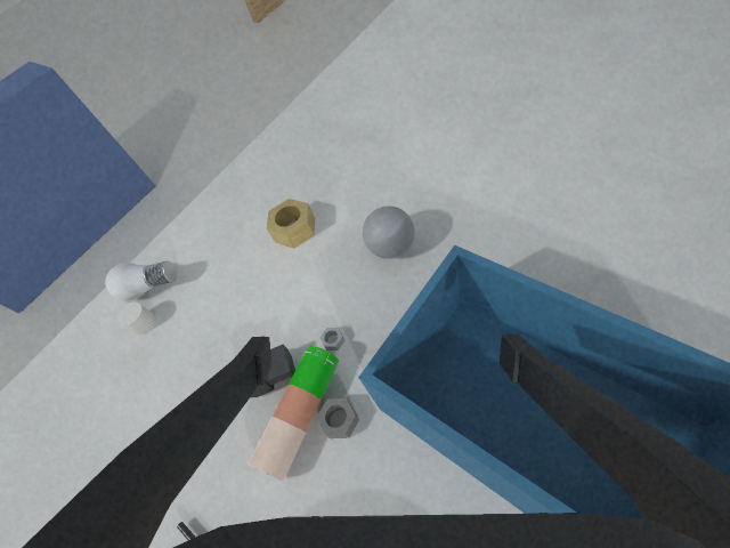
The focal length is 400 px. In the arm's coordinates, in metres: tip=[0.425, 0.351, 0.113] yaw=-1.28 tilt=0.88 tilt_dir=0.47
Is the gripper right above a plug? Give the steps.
Plug: at (277, 371)
Spot straight below the gripper: (408, 401)
Offset right in the picture ≈ -0.073 m
Offset up in the picture ≈ 0.020 m
Picture right, in the arm's axes = (cos(yaw), sin(yaw)) = (cos(-1.28), sin(-1.28)) = (0.287, -0.958)
Picture up, in the arm's axes = (-sin(yaw), cos(yaw)) = (0.958, 0.287)
Move = offset right × picture right + offset up × picture up = -0.073 × (0.287, -0.958) + 0.020 × (0.958, 0.287) = (-0.002, 0.076) m
Goal = tip + move = (0.425, 0.351) + (-0.002, 0.076) = (0.423, 0.427) m
Distance to move = √((-0.002)² + 0.076²) = 0.076 m
Lined up (within 0.02 m)? 0.076 ≥ 0.02, so no
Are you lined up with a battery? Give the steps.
Battery: at (294, 413)
Spot straight below the gripper: (408, 401)
Offset right in the picture ≈ -0.060 m
Offset up in the picture ≈ -0.007 m
Picture right, in the arm's axes = (cos(yaw), sin(yaw)) = (cos(-1.28), sin(-1.28)) = (0.287, -0.958)
Picture up, in the arm's axes = (-sin(yaw), cos(yaw)) = (0.958, 0.287)
Move = offset right × picture right + offset up × picture up = -0.060 × (0.287, -0.958) + (-0.007) × (0.958, 0.287) = (-0.024, 0.055) m
Goal = tip + move = (0.425, 0.351) + (-0.024, 0.055) = (0.401, 0.406) m
Distance to move = √((-0.024)² + 0.055²) = 0.060 m
Lined up (within 0.02 m)? 0.060 ≥ 0.02, so no
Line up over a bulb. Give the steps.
Bulb: at (138, 279)
Spot straight below the gripper: (408, 401)
Offset right in the picture ≈ -0.188 m
Offset up in the picture ≈ 0.098 m
Picture right, in the arm's axes = (cos(yaw), sin(yaw)) = (cos(-1.28), sin(-1.28)) = (0.287, -0.958)
Picture up, in the arm's axes = (-sin(yaw), cos(yaw)) = (0.958, 0.287)
Move = offset right × picture right + offset up × picture up = -0.188 × (0.287, -0.958) + 0.098 × (0.958, 0.287) = (0.040, 0.208) m
Goal = tip + move = (0.425, 0.351) + (0.040, 0.208) = (0.465, 0.559) m
Distance to move = √(0.040² + 0.208²) = 0.212 m
Lined up already (within 0.02 m)? 0.212 ≥ 0.02, so no
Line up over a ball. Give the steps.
Ball: at (388, 232)
Spot straight below the gripper: (408, 401)
Offset right in the picture ≈ -0.001 m
Offset up in the picture ≈ 0.098 m
Picture right, in the arm's axes = (cos(yaw), sin(yaw)) = (cos(-1.28), sin(-1.28)) = (0.287, -0.958)
Picture up, in the arm's axes = (-sin(yaw), cos(yaw)) = (0.958, 0.287)
Move = offset right × picture right + offset up × picture up = -0.001 × (0.287, -0.958) + 0.098 × (0.958, 0.287) = (0.094, 0.029) m
Goal = tip + move = (0.425, 0.351) + (0.094, 0.029) = (0.519, 0.380) m
Distance to move = √(0.094² + 0.029²) = 0.098 m
Lined up already (within 0.02 m)? 0.098 ≥ 0.02, so no
